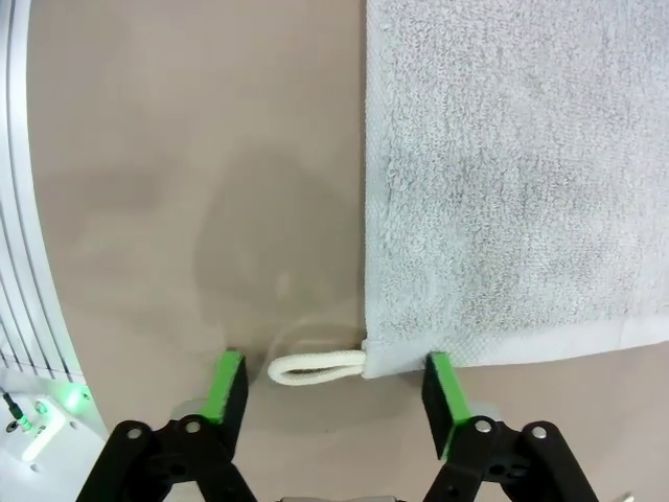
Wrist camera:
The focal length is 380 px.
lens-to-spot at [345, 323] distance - 139 millimeters.
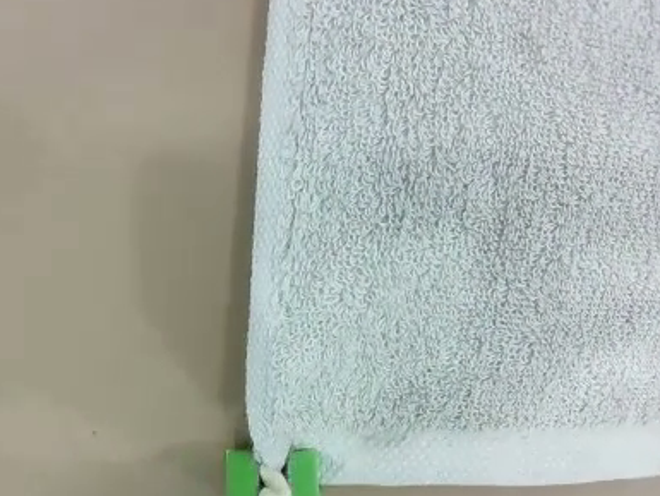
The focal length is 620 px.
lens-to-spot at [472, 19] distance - 126 millimeters.
